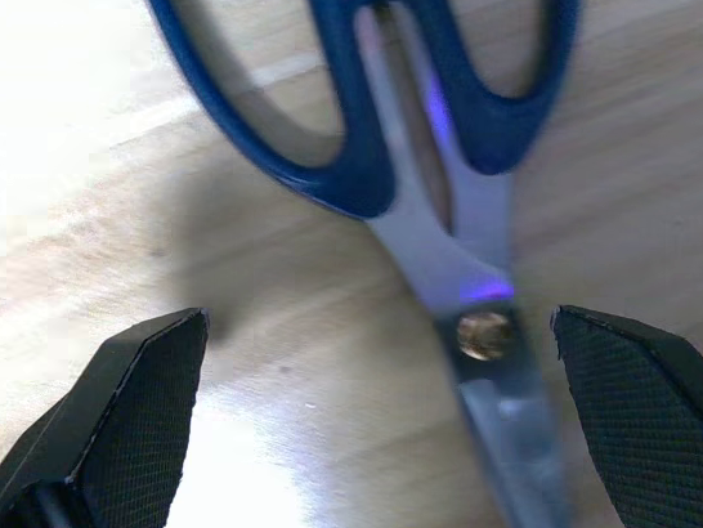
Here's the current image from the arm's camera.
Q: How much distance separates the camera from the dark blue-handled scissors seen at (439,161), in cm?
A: Close to 10.6 centimeters.
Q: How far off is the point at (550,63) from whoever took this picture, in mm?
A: Looks like 108 millimeters.
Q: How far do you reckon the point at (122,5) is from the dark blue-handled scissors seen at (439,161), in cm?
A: Looks like 7.2 centimeters.
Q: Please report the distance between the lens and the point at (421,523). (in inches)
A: Depth: 4.4 inches.
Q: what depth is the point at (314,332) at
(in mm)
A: Close to 109 millimeters.
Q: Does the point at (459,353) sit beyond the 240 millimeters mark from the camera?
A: No
